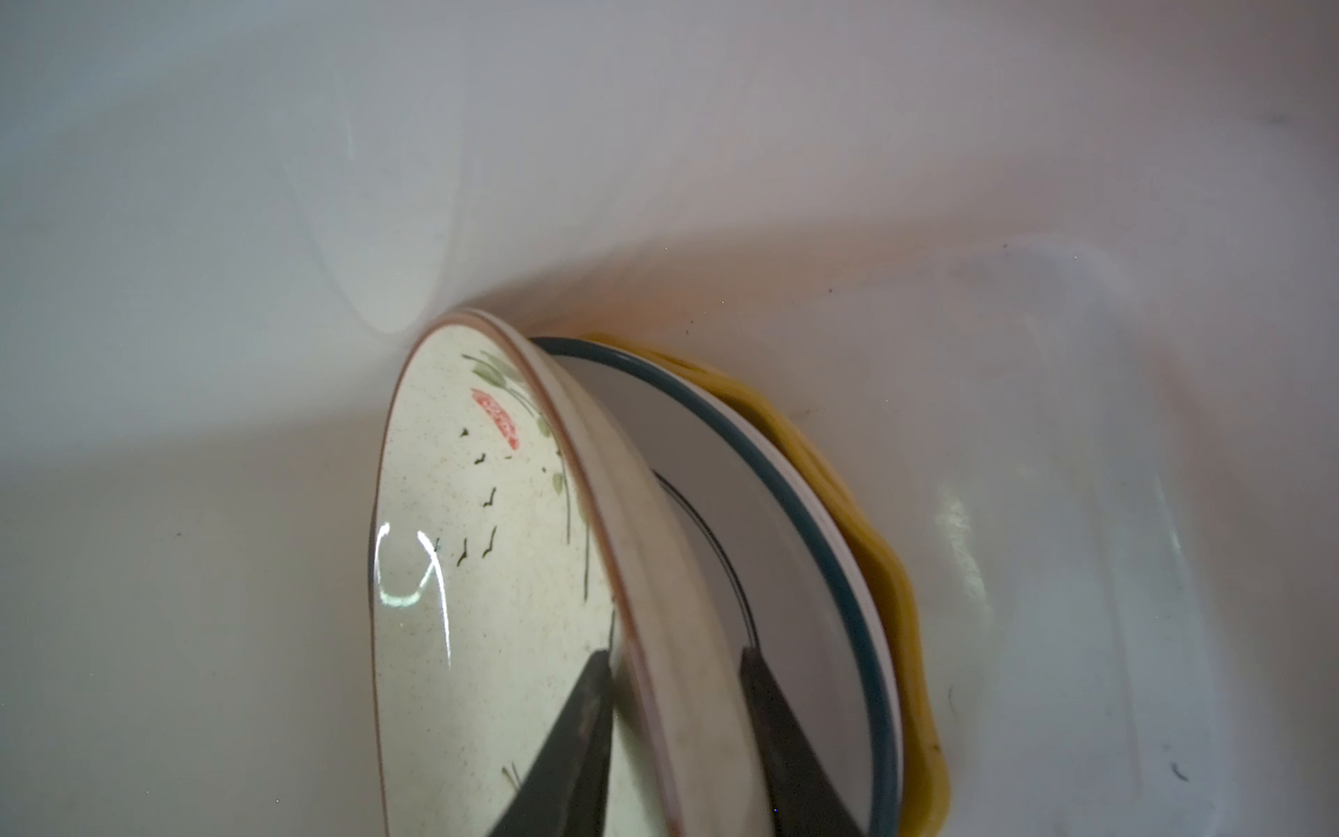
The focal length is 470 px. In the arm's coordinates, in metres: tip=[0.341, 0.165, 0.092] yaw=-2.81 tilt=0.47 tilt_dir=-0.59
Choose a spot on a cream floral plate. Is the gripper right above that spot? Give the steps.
Cream floral plate: at (463, 579)
Going straight down, the gripper lands at: (672, 678)
Offset right in the image ≈ -0.080 m
Offset up in the image ≈ -0.006 m, after correcting for the viewing angle (in raw pixels, the point is above the landing spot)
Image right, in the arm's axes = (cos(yaw), sin(yaw)) = (cos(-2.81), sin(-2.81)) = (-0.946, -0.326)
Image up, in the arm's axes = (-sin(yaw), cos(yaw)) = (0.326, -0.946)
Move = offset right × image right + offset up × image up = -0.080 × (-0.946, -0.326) + (-0.006) × (0.326, -0.946) = (0.074, 0.032) m
Target = tip + move = (0.341, 0.165) + (0.074, 0.032) = (0.415, 0.197) m
Distance to move = √(0.074² + 0.032²) = 0.081 m
Lined up (within 0.02 m)? 0.081 ≥ 0.02, so no
